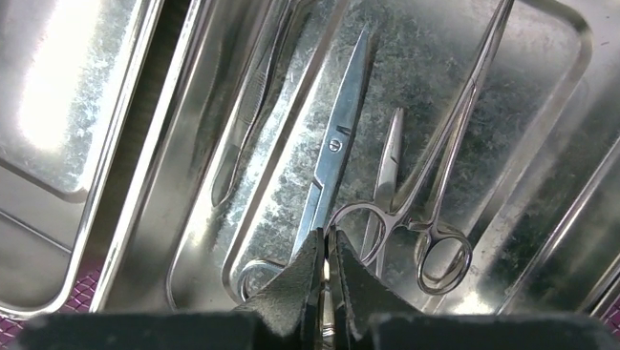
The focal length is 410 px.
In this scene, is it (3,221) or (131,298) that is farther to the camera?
(3,221)

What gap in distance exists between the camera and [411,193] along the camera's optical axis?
0.557 ft

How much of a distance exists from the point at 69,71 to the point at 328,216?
135mm

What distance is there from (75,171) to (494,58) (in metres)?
0.195

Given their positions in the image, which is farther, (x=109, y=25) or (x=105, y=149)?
(x=109, y=25)

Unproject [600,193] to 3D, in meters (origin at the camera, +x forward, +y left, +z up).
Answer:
(0.156, -0.115, -0.007)

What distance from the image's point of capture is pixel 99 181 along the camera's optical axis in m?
0.151

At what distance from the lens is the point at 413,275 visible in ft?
0.578

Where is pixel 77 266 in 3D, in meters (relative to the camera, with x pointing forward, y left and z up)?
(0.161, 0.089, -0.035)

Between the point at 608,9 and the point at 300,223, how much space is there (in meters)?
0.144

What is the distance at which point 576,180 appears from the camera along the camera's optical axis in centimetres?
15.8

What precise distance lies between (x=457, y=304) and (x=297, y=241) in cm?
7.6

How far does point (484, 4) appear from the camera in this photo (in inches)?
6.04

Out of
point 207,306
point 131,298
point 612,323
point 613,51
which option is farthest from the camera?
point 207,306

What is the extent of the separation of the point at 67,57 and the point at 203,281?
0.121m

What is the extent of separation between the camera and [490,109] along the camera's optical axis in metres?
0.159

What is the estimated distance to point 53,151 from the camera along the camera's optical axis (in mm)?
206

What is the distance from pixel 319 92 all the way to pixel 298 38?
2.3cm

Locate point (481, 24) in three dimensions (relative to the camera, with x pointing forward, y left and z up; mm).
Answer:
(155, -65, 57)

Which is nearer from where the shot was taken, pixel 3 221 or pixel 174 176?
pixel 174 176

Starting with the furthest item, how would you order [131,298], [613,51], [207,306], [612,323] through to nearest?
1. [207,306]
2. [131,298]
3. [613,51]
4. [612,323]

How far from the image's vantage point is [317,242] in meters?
0.127

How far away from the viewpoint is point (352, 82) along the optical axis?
0.168 m
